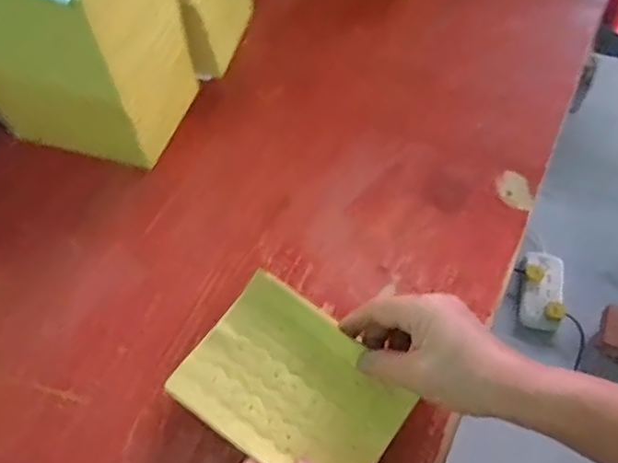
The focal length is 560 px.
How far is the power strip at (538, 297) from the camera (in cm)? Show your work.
Edges: (546, 253), (539, 331)
Physical span ≈ 20.0 cm
Span in the image = √((546 - 539)² + (331 - 253)²) = 78 px
Depth = focal length · physical span / span in the image = 560 · 20.0 / 78 = 143.6 cm
